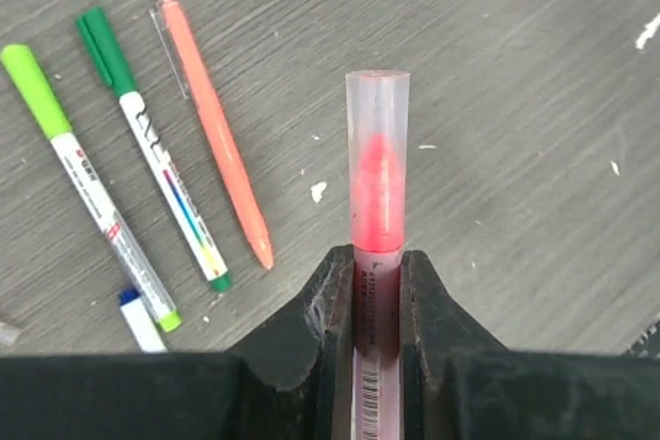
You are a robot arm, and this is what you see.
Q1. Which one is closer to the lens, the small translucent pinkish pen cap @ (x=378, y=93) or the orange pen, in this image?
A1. The small translucent pinkish pen cap

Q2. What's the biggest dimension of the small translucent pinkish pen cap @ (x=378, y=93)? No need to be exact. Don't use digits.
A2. Four centimetres

